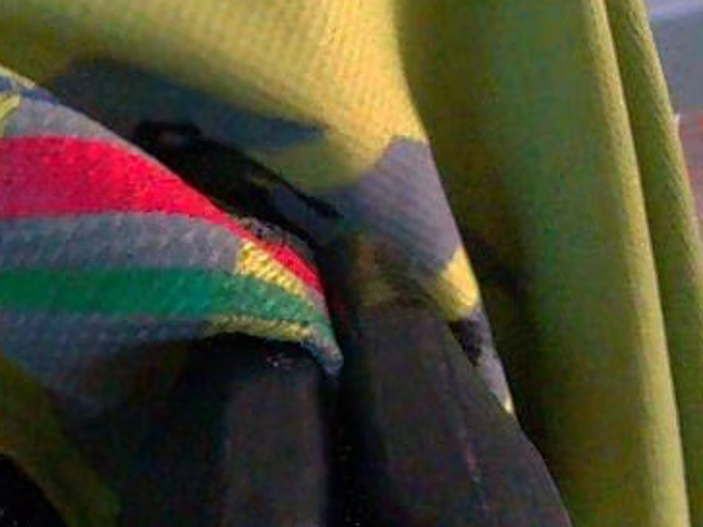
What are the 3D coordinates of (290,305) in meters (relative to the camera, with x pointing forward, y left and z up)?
(0.066, 0.005, -0.004)

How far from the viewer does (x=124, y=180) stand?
0.06m

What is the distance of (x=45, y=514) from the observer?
0.09m

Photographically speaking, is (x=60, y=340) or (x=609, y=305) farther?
(x=609, y=305)

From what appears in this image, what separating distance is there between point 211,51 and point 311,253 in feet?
0.07

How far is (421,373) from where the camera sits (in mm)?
68

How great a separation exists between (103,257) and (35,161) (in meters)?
0.01

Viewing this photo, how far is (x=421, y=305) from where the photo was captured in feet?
0.26

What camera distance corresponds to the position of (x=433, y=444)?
2.47 inches

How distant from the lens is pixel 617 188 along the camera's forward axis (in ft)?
0.33

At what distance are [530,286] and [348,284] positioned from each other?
39 millimetres

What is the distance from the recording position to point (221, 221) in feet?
0.22

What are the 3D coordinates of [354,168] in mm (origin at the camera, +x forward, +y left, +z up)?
(81, 0, 10)

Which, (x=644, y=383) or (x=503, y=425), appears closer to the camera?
(x=503, y=425)

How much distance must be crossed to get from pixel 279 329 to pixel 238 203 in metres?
0.02

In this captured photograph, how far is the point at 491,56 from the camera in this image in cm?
10.2

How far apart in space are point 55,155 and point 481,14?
6.0cm

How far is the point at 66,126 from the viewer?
0.208ft

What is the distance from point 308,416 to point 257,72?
0.113 feet

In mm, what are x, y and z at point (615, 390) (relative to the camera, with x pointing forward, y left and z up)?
(106, -33, -16)
